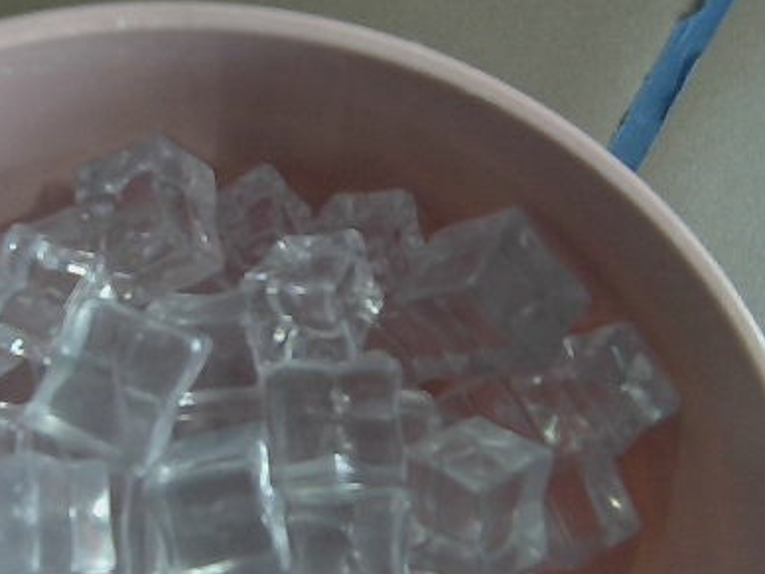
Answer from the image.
What would you say the width of the ice @ (125,365) is?
(1) 1.7 in
(2) 0.5 in
(3) 0.9 in
(3)
What depth would a depth sensor at the camera report for the ice @ (125,365)?
(1) 6.1 in
(2) 10.0 in
(1)
